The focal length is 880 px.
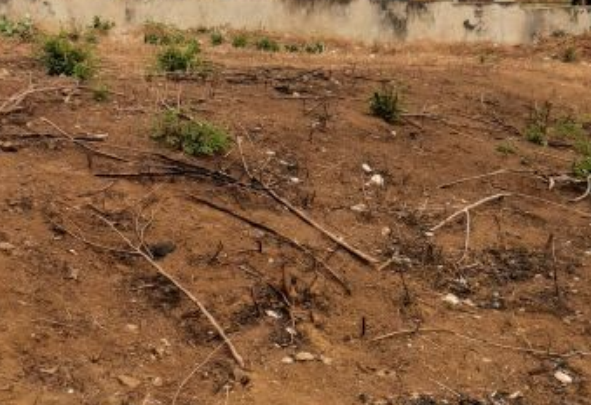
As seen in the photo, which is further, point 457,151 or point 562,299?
point 457,151

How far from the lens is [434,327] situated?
4.87m

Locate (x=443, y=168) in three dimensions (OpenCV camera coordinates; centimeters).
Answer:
(122, -28, 722)

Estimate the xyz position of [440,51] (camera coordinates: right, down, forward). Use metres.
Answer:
(2.83, -2.95, 17.16)

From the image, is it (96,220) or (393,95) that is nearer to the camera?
(96,220)

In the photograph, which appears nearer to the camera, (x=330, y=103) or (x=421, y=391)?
(x=421, y=391)

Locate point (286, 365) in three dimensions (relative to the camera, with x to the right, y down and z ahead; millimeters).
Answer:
(-41, 787, 4251)

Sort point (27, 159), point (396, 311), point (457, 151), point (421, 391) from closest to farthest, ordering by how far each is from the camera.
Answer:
point (421, 391), point (396, 311), point (27, 159), point (457, 151)

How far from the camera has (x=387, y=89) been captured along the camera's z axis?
8.52 m

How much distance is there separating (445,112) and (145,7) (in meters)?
11.8

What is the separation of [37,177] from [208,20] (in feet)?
47.5

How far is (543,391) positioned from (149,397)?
6.25 ft

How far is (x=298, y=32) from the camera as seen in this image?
19.2m

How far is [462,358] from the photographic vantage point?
14.9 ft

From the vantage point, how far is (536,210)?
6.65m

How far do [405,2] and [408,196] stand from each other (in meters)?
12.5

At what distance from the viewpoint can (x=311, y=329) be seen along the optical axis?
4.65 metres

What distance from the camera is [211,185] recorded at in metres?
5.97

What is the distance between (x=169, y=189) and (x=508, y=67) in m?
8.68

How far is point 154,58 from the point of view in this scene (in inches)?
431

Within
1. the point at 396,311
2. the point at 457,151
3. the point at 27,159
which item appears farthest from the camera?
the point at 457,151

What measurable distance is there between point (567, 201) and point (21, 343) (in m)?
4.46

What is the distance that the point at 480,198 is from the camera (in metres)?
6.75
